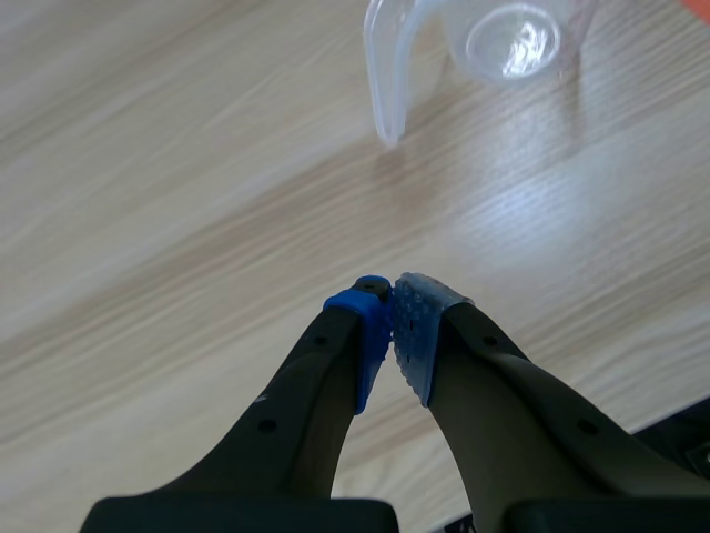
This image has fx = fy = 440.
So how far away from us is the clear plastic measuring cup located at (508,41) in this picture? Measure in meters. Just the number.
0.258
